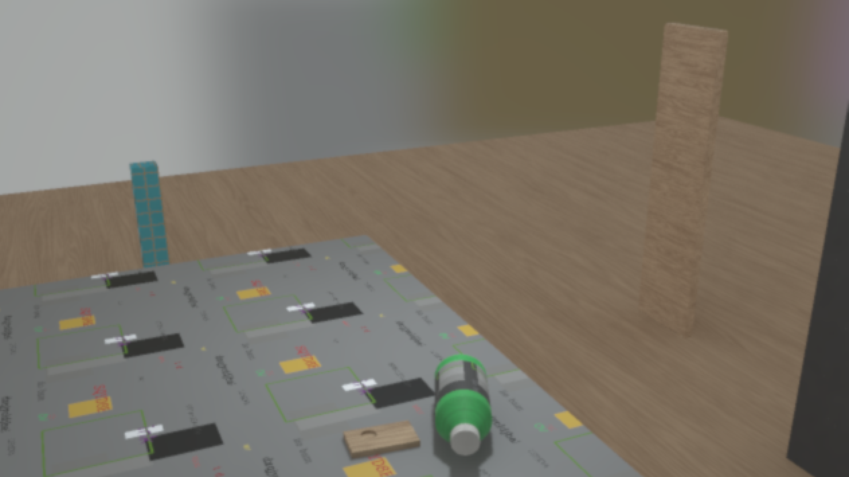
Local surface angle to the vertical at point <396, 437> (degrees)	88
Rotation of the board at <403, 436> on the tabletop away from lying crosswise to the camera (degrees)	18
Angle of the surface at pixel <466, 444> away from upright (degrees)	0
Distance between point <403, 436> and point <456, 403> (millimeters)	75
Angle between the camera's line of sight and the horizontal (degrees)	20
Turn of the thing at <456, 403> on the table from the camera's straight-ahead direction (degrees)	0
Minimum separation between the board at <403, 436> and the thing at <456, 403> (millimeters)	22
